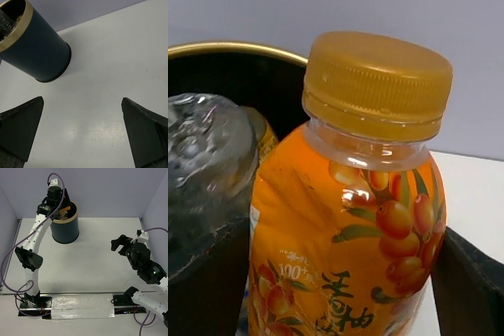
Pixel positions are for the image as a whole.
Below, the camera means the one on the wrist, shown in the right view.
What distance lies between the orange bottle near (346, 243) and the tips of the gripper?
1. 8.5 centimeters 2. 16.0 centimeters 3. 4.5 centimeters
3. 4.5 centimeters
